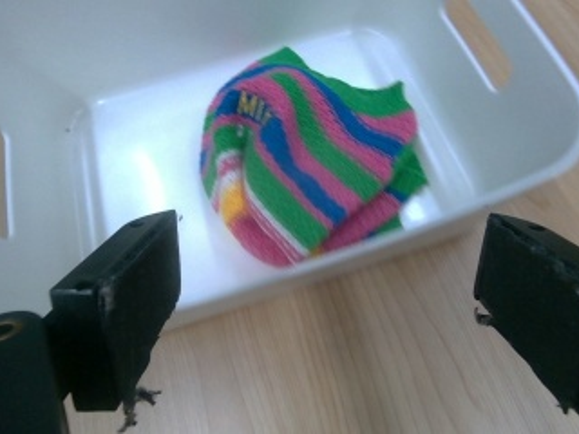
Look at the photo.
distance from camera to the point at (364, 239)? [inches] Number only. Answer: 8.6
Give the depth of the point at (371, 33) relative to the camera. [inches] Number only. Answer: 11.7
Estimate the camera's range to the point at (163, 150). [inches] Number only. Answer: 10.6
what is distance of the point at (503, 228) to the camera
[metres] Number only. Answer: 0.086
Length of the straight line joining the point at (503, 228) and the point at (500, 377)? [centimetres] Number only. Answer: 16.5
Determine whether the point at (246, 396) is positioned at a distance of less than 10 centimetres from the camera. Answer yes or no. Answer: no
